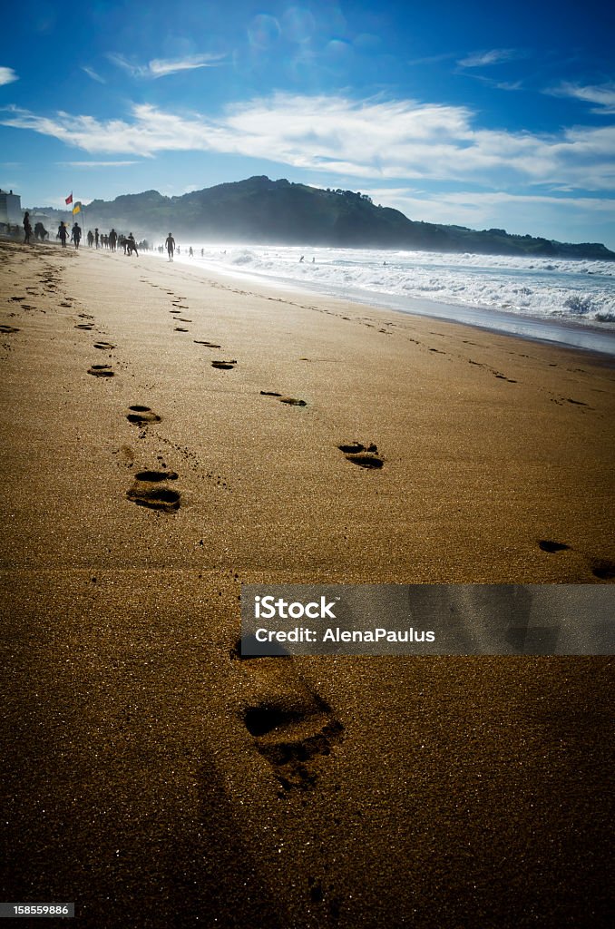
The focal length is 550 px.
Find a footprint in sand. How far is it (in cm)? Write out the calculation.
Pixel: (291, 725)
Opposite edges: (239, 643), (313, 784)
Size in pixels = sqrt((313 - 239)^2 + (784 - 643)^2) = 159 px
Real size: about 20.0 cm
Distance = focal length * real size / size in pixels = 550 * 20.0 / 159 = 69.2 cm
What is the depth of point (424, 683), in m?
0.708
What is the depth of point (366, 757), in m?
0.681
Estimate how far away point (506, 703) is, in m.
0.704
